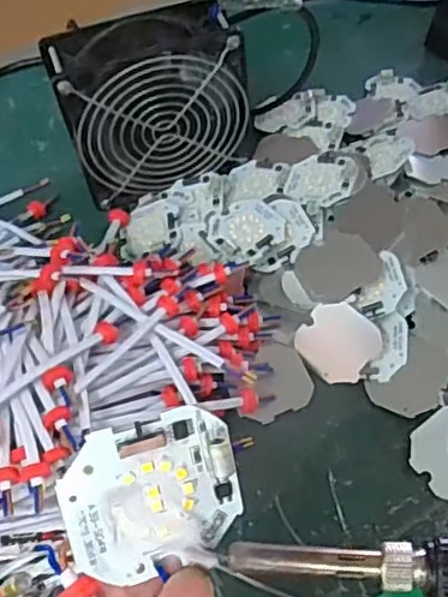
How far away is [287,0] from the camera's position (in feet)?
1.513

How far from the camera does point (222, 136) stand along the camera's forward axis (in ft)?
1.624

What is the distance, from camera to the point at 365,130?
524 millimetres

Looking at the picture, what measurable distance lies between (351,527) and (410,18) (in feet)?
1.451

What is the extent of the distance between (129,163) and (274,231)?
0.111 m

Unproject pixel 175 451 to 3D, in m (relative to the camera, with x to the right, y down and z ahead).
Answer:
(-0.013, 0.042, 0.196)

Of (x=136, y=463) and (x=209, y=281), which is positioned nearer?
(x=136, y=463)

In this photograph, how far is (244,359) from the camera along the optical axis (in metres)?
0.422

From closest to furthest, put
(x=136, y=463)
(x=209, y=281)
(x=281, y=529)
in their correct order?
(x=136, y=463), (x=281, y=529), (x=209, y=281)

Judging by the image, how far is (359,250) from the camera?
17.54 inches

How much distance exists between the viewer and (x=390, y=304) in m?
0.426

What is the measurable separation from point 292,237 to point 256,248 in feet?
0.087

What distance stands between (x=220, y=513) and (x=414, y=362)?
0.250 meters

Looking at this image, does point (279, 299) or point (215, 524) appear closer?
point (215, 524)

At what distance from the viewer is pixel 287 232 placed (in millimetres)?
458

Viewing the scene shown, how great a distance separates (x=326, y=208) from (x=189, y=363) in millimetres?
148

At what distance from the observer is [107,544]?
195 millimetres

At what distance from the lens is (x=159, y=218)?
0.495m

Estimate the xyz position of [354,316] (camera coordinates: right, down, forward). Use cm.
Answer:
(7.9, 1.1, 41.9)

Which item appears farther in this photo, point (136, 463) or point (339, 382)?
point (339, 382)

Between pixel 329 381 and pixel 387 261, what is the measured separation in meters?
0.084

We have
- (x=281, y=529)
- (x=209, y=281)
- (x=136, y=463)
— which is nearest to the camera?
(x=136, y=463)

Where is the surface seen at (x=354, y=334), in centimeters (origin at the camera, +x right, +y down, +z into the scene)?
(7.9, 2.2, 42.1)
